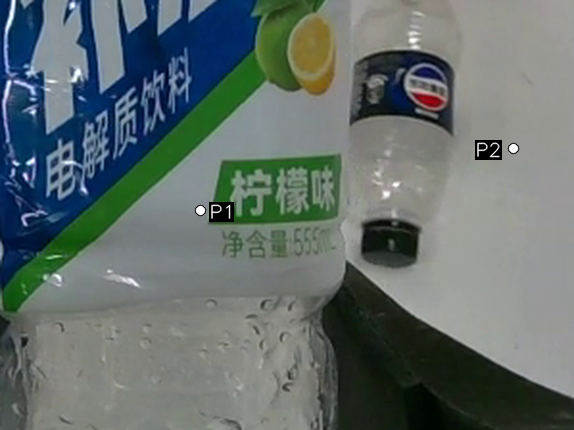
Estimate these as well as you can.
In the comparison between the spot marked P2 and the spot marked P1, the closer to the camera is the spot marked P1.
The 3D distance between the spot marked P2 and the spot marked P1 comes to 36 cm.
